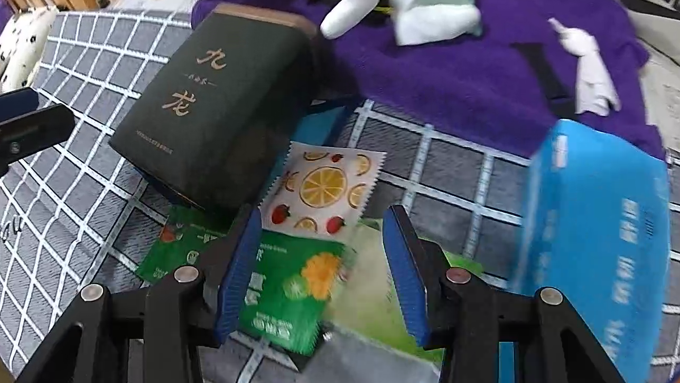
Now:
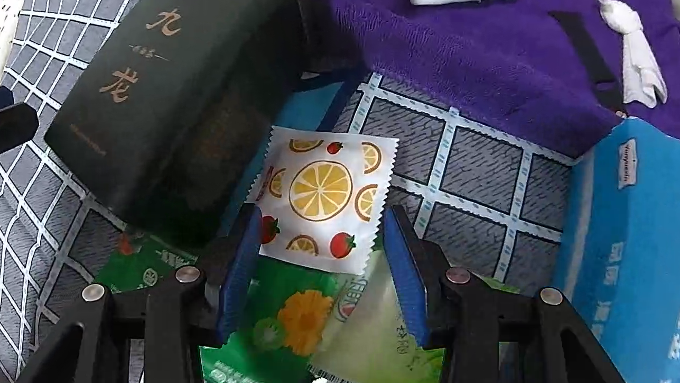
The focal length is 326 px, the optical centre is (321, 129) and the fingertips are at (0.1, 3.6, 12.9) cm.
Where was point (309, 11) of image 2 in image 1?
[319, 54]
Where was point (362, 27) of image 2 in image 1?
[358, 65]
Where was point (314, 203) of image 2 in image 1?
[317, 196]
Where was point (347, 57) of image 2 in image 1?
[347, 88]
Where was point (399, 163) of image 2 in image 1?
[386, 164]
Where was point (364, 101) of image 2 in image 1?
[360, 120]
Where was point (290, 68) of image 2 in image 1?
[303, 97]
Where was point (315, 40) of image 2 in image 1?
[322, 75]
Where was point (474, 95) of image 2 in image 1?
[445, 114]
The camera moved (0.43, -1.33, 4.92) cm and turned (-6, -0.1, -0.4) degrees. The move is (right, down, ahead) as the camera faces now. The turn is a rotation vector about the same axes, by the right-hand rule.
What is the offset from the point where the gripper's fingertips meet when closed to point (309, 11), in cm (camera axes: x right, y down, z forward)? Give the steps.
In image 1: (319, 54)
Lens distortion: small
With the camera's turn undone = (319, 54) rotated by (6, 0.1, 0.4) degrees = (320, 17)
Disparity in x = 320 - 309 = 11 px
Pixels from centre = 320 - 321 = -1 px
Depth = (focal length * move right - pixels from centre * move ahead) / disparity = (326 * 0.43 - (-1) * 4.92) / 11 = (140.18 - (-4.92)) / 11 = 145.1 / 11 = 13.2 cm
Right of the camera ≈ -0.5 cm
Down from the camera ≈ -5.0 cm
Offset = (right, down, depth) - fingertips = (-0.5, -5.0, 13.2) - (0.1, 3.6, 12.9) = (-0.6, -8.6, 0.3) cm
Would the fingertips close on that exact spot? no
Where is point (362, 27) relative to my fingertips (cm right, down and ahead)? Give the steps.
In image 1: (358, 65)
Lens distortion: small
With the camera's turn undone = (358, 65) rotated by (6, 0.1, 0.4) degrees = (360, 29)
Disparity in x = 360 - 362 = -2 px, too small to triangulate
Depth ≈ 14.2 cm
Right of the camera ≈ 1.8 cm
Down from the camera ≈ -4.6 cm
Offset = (right, down, depth) - fingertips = (1.8, -4.6, 14.2) - (0.1, 3.6, 12.9) = (1.7, -8.2, 1.3) cm
Would the fingertips close on that exact spot? no
